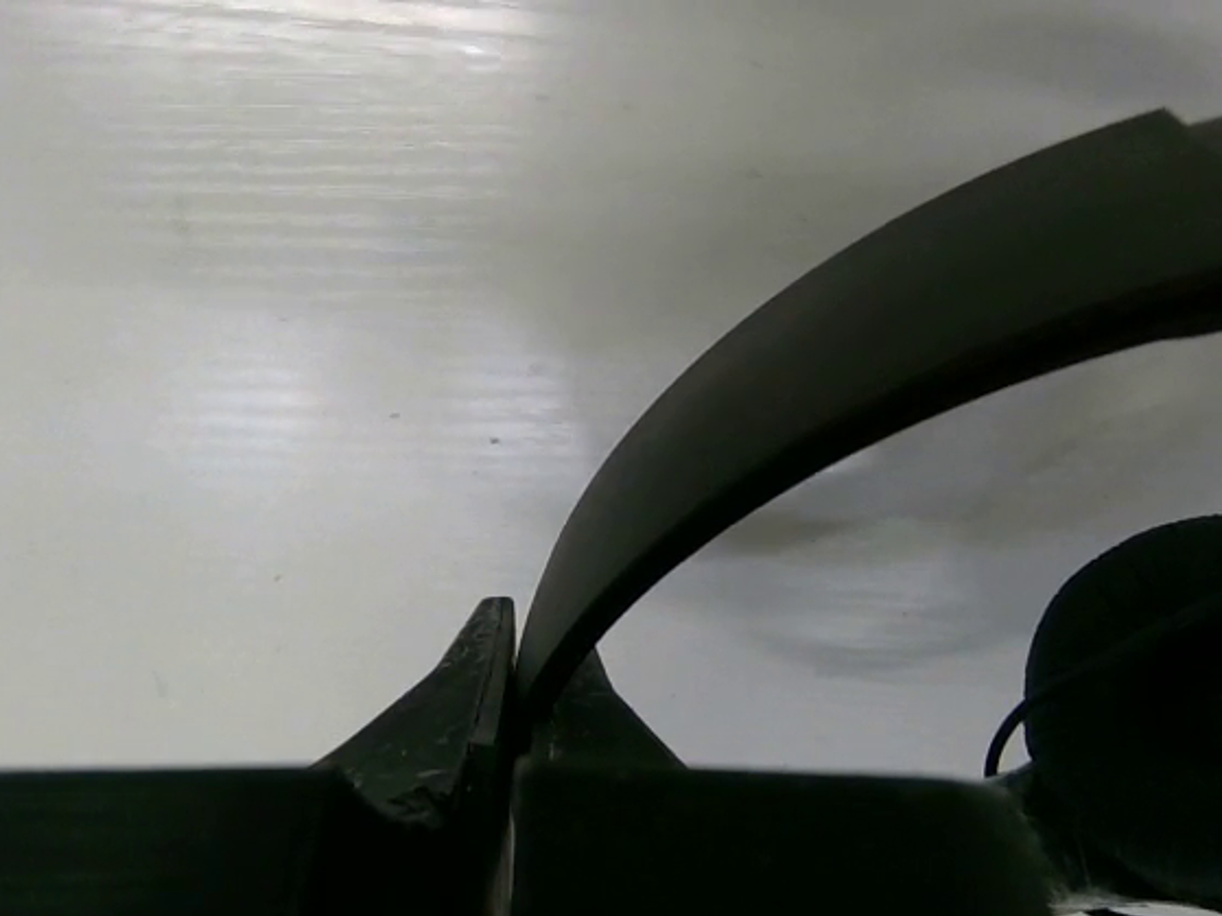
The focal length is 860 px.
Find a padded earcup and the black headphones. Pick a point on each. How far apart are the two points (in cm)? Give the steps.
Padded earcup: pixel (1150, 748), depth ≈ 15.2 cm
Black headphones: pixel (1122, 239), depth ≈ 6.0 cm
Gap across the image ≈ 8.8 cm
Depth gap = 15.2 - 6.0 = 9.2 cm
Distance = sqrt(gap across the image^2 + depth gap^2) = sqrt(8.8^2 + 9.2^2) = 12.7 cm
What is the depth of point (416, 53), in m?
0.157
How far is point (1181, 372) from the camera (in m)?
0.186
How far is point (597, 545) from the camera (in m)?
0.091
